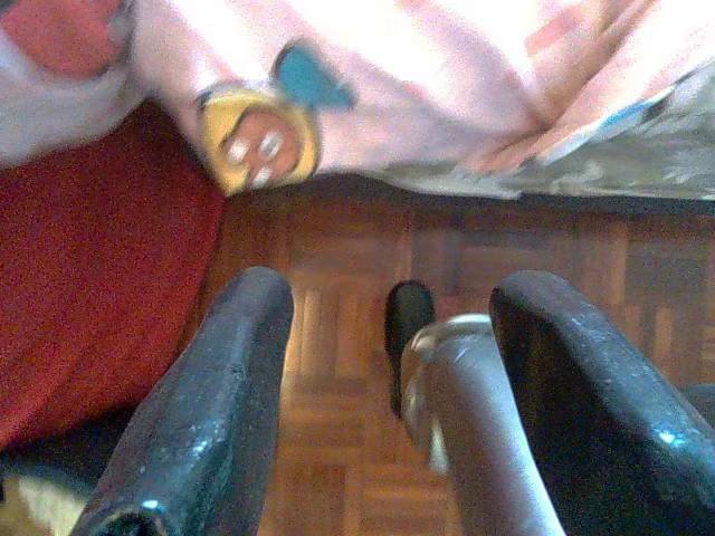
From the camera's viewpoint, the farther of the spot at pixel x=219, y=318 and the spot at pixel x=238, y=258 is the spot at pixel x=238, y=258.
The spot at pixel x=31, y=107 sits 0.220 m from the camera.
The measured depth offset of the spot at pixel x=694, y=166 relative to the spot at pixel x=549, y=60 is 0.148 m.
